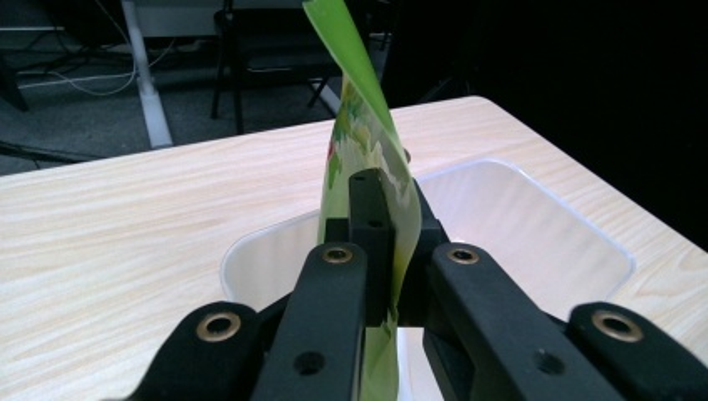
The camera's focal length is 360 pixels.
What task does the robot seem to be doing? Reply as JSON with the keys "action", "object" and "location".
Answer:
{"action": "picking up or putting down", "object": "green packet", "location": "plastic tub on a table"}
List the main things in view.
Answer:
Black gripper, green packet, plastic tub, wooden table, chair
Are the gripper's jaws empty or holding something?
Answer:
The jaws are closed on something thin and green.
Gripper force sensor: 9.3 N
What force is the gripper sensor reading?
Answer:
9.3 N
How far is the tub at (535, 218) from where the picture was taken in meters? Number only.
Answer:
0.277
